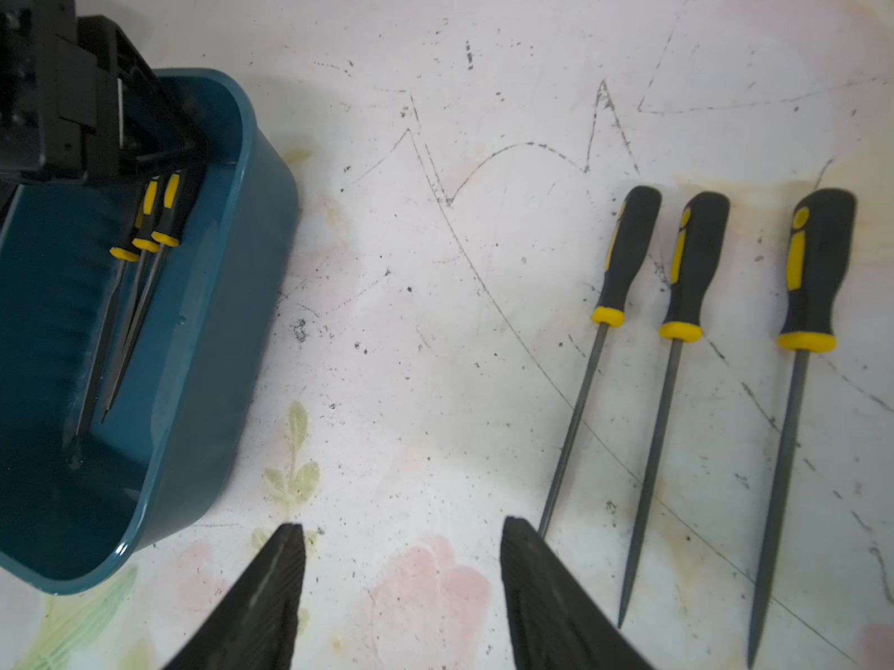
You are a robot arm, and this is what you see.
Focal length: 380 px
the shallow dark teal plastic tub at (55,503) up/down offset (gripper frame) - 9.5 cm down
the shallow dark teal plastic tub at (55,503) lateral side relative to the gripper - left
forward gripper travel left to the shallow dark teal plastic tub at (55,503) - 8.8 cm
